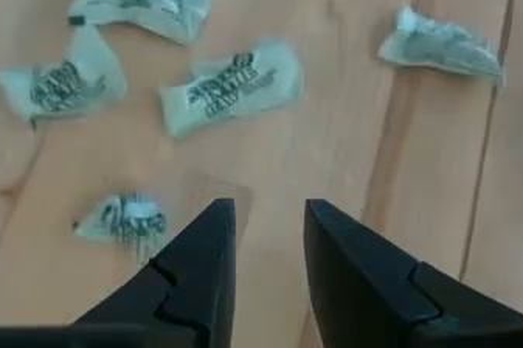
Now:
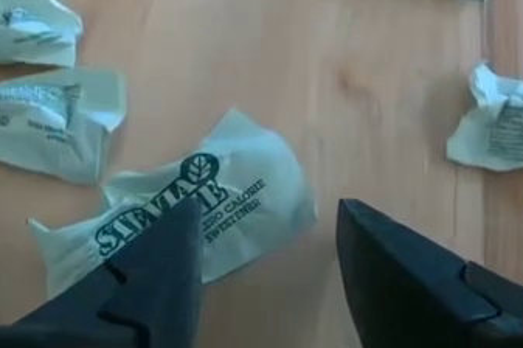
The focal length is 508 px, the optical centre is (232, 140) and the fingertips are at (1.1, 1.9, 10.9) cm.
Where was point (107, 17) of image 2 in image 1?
out of view
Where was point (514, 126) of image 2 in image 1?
[416, 43]
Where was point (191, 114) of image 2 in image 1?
[241, 20]
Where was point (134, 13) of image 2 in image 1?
out of view
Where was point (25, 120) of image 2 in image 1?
[160, 7]
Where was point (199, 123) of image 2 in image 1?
[246, 24]
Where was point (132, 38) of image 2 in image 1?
out of view
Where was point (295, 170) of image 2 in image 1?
[294, 65]
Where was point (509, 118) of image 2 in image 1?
[414, 38]
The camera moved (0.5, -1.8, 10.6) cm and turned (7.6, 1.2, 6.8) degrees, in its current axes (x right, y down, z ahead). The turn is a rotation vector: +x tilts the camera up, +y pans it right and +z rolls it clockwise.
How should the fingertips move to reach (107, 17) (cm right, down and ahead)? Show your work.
Same point in image 1: out of view, so can't triangulate
Depth ~ 13.0 cm
Right of the camera = (x - centre x) * depth / focal length = (107 - 232) * 13.0 / 508 = -3.2 cm
Down from the camera = (y - centre y) * depth / focal length = (17 - 140) * 13.0 / 508 = -3.1 cm
From the fingertips = (right, down, depth) - fingertips = (-3.2, -3.1, 13.0) - (1.1, 1.9, 10.9) = (-4.3, -5.0, 2.1) cm
Between the fingers? no
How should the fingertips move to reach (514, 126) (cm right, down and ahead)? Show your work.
Same point in image 1: (416, 43)
Lens distortion: small
Without the rotation = (416, 43) rotated by (-7.6, -1.2, -6.8) degrees = (392, 92)
Parallax in x = 392 - 514 = -122 px
Pixels from centre = 392 - 232 = 160 px
Depth = (focal length * move right - pixels from centre * move ahead) / parallax = (508 * 0.5 - 160 * 10.6) / (-122) = (254 - 1696) / (-122) = -1442 / (-122) = 11.8 cm
Right of the camera = (x - centre x) * depth / focal length = (514 - 232) * 11.8 / 508 = 6.6 cm
Down from the camera = (y - centre y) * depth / focal length = (126 - 140) * 11.8 / 508 = -0.3 cm
From the fingertips = (right, down, depth) - fingertips = (6.6, -0.3, 11.8) - (1.1, 1.9, 10.9) = (5.5, -2.2, 0.9) cm
Between the fingers? no
